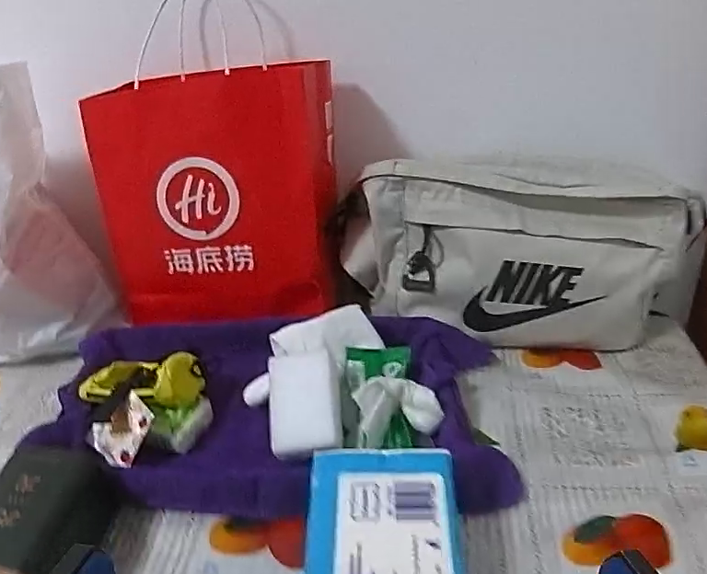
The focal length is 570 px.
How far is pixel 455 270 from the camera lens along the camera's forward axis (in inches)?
20.94

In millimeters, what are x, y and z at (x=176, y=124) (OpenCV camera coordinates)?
(-164, -158, 503)

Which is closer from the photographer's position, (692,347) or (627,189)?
(627,189)

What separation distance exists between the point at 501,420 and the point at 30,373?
49.4cm

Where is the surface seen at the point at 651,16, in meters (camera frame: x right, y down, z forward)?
(0.335, -0.330, 0.539)

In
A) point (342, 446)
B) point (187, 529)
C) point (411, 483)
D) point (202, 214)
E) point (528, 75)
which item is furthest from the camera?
point (528, 75)

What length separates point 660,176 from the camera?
0.621m

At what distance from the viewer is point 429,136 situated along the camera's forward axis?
625mm

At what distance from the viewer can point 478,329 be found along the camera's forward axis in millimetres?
544

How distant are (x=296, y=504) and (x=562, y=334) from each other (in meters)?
0.318

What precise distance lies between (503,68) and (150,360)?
19.19 inches

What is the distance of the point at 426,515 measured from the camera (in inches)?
11.97

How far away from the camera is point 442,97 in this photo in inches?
23.78

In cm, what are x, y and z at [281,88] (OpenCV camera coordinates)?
(-6.4, -18.0, 48.8)

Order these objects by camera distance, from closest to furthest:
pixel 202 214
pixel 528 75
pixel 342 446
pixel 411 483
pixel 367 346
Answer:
pixel 411 483 → pixel 342 446 → pixel 367 346 → pixel 202 214 → pixel 528 75

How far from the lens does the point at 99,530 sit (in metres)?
0.349

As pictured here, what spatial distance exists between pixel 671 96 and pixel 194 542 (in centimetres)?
67.8

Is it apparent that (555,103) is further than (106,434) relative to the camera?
Yes

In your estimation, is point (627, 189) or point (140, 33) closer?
point (627, 189)

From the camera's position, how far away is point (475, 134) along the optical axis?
2.037ft

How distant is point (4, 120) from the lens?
45.9cm

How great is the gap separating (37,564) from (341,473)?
20.2 centimetres

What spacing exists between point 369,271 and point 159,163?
0.779 ft
